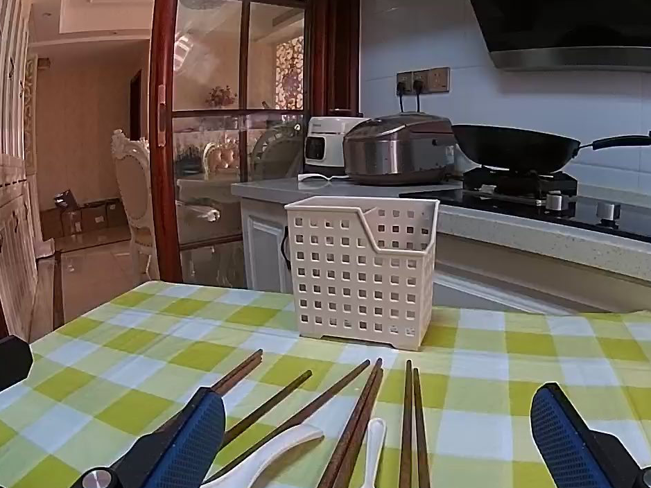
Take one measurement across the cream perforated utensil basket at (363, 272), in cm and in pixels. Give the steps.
Actual size: about 16.2 cm
Edges: (356, 340), (364, 199)
Apparent size = sqrt((364 - 356)^2 + (340 - 199)^2) = 141 px
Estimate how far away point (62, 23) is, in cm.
302.9
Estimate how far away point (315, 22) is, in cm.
159.9
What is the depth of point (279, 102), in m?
1.661
